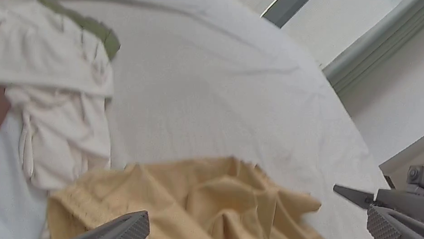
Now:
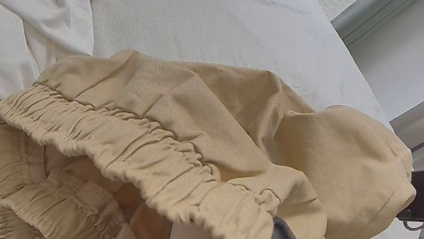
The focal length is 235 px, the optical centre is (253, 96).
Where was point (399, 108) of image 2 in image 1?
[392, 149]
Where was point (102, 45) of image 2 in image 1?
[116, 145]
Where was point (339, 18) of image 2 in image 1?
[332, 64]
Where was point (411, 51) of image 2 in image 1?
[404, 91]
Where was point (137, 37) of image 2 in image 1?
[139, 133]
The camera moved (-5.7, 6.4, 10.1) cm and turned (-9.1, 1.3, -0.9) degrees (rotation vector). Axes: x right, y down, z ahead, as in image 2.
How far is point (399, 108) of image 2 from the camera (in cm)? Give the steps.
Same point in image 1: (392, 149)
Lens distortion: too large to triangulate
Depth ≈ 174.6 cm
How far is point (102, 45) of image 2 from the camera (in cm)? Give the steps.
Same point in image 1: (116, 145)
Lens distortion: too large to triangulate
Depth ≈ 19.6 cm
